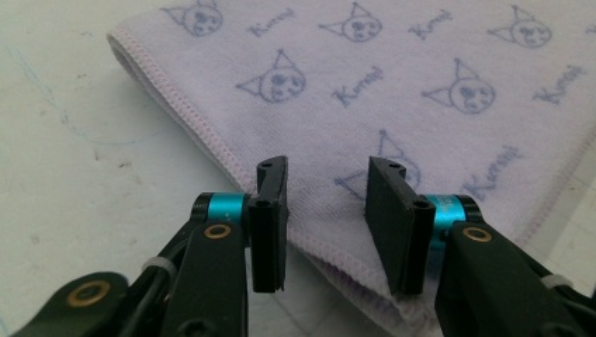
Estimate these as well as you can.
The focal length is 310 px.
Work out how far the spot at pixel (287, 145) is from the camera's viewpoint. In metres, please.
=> About 0.109 metres
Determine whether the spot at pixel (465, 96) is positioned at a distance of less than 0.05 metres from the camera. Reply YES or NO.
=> NO
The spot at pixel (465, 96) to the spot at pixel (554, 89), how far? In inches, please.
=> About 1.8 inches
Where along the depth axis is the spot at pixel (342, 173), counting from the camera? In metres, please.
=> About 0.103 metres
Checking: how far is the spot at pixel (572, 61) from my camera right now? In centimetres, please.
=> About 15.4 centimetres
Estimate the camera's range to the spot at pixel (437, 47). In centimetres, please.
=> About 15.1 centimetres
